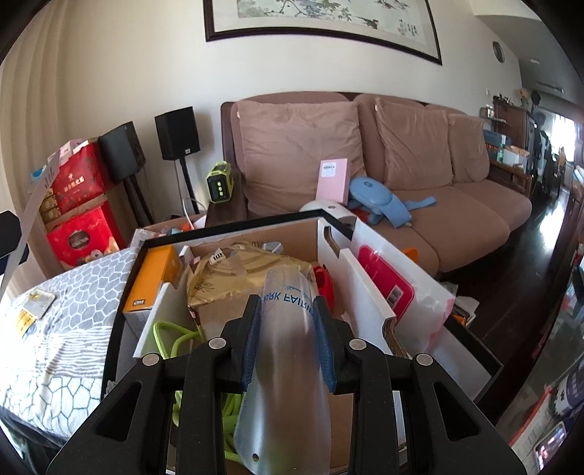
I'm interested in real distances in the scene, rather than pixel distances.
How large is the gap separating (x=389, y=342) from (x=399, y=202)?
0.69 meters

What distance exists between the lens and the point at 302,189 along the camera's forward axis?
2.760ft

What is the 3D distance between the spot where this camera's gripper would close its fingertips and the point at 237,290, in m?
0.04

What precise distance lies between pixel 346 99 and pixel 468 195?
84.2 centimetres

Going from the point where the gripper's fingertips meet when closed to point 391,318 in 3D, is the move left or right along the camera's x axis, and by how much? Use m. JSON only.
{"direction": "right", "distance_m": 0.068}

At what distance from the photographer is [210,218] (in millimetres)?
550

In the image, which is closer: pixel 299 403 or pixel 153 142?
pixel 299 403

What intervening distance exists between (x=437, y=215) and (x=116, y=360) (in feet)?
3.26

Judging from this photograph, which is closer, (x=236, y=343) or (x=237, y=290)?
(x=236, y=343)

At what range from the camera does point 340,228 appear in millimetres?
318

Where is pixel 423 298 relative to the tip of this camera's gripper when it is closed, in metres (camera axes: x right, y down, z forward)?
(0.124, 0.014, 0.044)

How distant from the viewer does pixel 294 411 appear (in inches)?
2.57

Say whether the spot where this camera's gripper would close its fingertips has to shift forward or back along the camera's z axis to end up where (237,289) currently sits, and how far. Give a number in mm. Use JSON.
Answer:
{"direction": "forward", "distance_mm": 24}

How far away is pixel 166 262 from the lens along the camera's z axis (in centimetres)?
25.1

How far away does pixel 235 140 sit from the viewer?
0.94m

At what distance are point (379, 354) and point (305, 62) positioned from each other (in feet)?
4.39

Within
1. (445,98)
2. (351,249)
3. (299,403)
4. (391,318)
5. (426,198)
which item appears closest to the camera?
(299,403)

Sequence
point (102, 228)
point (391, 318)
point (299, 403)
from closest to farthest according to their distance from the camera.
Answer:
point (299, 403), point (391, 318), point (102, 228)

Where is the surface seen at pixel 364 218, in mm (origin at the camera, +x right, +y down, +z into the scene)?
(290, -90, 797)

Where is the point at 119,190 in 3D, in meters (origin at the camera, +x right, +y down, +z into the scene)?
(-0.759, -0.237, 0.801)

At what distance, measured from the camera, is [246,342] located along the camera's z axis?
0.260ft

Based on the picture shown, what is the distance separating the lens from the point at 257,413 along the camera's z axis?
0.214 feet

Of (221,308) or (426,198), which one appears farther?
(426,198)

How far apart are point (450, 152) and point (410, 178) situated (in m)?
0.43

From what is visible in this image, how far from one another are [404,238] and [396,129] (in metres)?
0.65

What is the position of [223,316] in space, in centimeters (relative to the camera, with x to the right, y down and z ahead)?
(-4.4, 5.1, 14.5)

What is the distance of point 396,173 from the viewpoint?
0.98 metres
